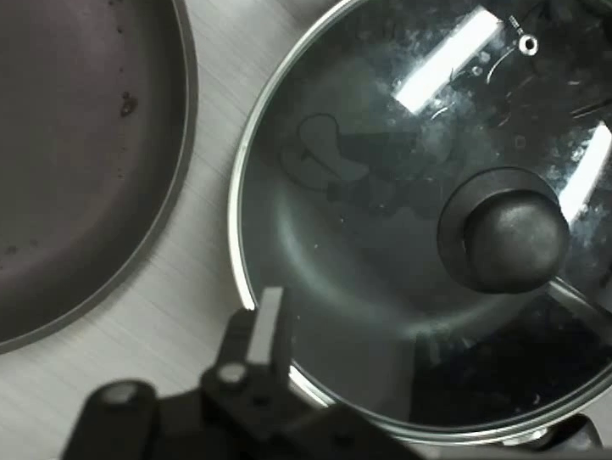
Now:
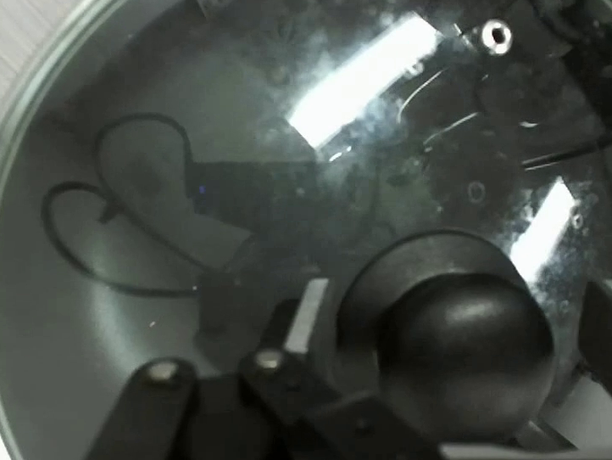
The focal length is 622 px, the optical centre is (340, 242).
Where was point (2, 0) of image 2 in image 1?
[211, 39]
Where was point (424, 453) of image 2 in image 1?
on the gripper
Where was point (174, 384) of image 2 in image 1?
on the gripper
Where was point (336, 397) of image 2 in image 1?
on the gripper
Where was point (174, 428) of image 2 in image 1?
on the gripper
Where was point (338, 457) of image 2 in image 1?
on the gripper
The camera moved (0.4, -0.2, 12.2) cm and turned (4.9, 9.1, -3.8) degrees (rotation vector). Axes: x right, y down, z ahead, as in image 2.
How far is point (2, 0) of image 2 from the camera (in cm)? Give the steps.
In image 1: (211, 39)
Lens distortion: small
With the camera's turn undone = (211, 39) rotated by (-4.9, -9.1, 3.8) degrees = (121, 77)
Parallax in x = 121 - 2 = 119 px
Pixels from centre = 121 - 340 = -219 px
Depth = (focal length · move right - pixels from centre · move ahead) / parallax = (622 · 0.4 - (-219) · 12.2) / 119 = (248.8 - (-2671.8)) / 119 = 2920.6 / 119 = 24.5 cm
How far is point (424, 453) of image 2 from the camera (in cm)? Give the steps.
In image 1: it moves with the camera, so can't triangulate
Depth by eye ≈ 9.0 cm
